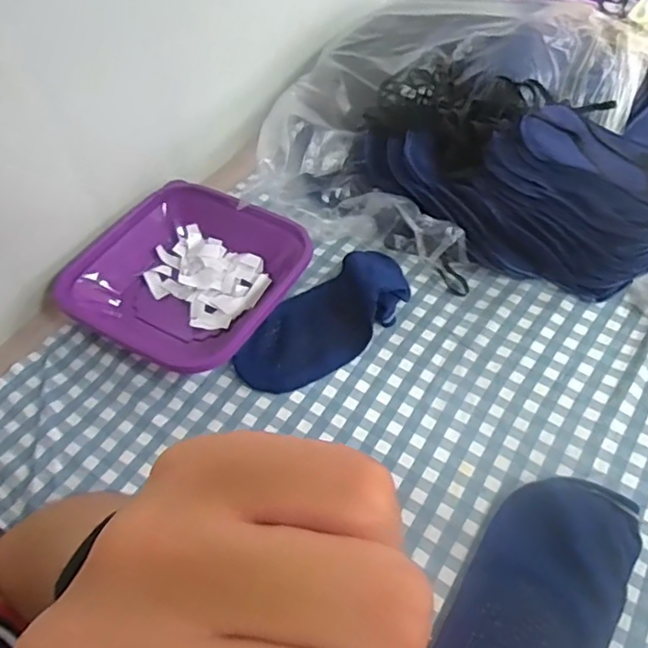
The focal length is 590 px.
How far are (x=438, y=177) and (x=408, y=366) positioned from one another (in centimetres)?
18.6

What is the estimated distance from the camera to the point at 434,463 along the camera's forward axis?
1.456ft

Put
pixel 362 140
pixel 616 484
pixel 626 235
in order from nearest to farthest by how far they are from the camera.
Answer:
pixel 616 484, pixel 626 235, pixel 362 140

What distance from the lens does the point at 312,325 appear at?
20.76 inches

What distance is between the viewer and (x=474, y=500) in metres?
0.422

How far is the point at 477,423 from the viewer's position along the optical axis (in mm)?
459

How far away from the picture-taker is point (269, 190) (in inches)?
21.74

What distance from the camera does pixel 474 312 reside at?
0.528 m

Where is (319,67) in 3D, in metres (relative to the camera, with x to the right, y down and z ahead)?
(-0.005, -0.283, 0.654)

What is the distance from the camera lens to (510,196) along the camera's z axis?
52.5cm

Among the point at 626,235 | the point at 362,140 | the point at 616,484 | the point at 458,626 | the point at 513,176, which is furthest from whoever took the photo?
the point at 362,140

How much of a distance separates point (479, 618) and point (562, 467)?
12.6 centimetres

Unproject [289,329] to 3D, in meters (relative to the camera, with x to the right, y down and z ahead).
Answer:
(-0.031, 0.005, 0.531)

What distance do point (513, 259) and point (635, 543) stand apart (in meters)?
0.256

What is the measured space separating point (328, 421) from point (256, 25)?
17.81 inches

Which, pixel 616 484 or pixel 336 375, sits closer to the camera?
pixel 616 484

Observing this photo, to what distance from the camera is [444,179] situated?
554 mm

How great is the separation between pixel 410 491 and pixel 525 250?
0.800 feet

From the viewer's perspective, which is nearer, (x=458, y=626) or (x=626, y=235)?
(x=458, y=626)

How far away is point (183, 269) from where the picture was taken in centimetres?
57.4

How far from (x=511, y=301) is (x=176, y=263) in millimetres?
320

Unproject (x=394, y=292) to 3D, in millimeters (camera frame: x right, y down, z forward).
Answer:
(59, -27, 500)

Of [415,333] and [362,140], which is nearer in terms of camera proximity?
[415,333]
